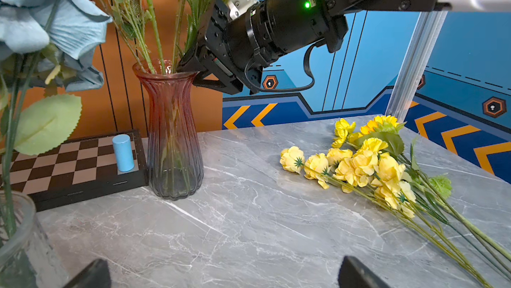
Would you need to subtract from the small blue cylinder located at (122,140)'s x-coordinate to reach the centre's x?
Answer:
no
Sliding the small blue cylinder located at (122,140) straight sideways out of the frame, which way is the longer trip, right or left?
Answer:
right
